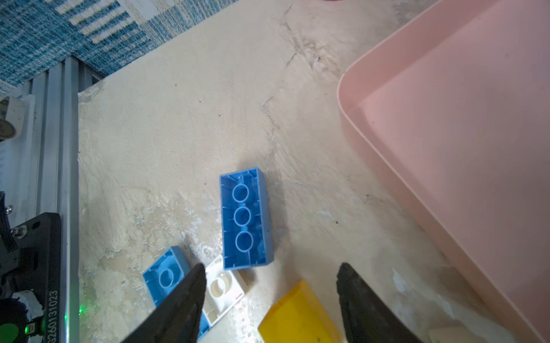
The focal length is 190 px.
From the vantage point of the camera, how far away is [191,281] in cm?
8.0

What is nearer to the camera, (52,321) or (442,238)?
(442,238)

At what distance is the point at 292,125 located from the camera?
17.2 cm

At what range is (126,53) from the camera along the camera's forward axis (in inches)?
12.05

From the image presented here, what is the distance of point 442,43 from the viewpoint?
15.7 centimetres

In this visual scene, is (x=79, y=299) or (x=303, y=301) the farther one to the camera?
(x=79, y=299)

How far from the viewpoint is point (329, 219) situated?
0.145 metres

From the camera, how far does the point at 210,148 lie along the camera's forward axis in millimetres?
185

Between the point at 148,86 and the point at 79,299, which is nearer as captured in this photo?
the point at 79,299

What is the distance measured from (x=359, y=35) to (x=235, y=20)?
0.139m

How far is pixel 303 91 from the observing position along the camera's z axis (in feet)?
0.584

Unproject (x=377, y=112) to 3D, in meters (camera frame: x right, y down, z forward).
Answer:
(0.085, -0.043, 0.155)

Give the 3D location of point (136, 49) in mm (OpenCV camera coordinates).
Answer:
(-215, -179, 306)

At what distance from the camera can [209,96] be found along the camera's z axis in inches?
7.97

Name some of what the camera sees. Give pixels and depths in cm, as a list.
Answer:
- small white brick (221, 289): 13.9 cm
- pink tray (446, 149): 13.7 cm
- yellow brick (297, 314): 10.8 cm
- upside-down blue brick (245, 218): 14.7 cm

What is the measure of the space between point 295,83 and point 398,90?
86 millimetres

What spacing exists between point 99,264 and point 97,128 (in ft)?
0.478

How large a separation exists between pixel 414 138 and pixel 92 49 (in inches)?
16.74
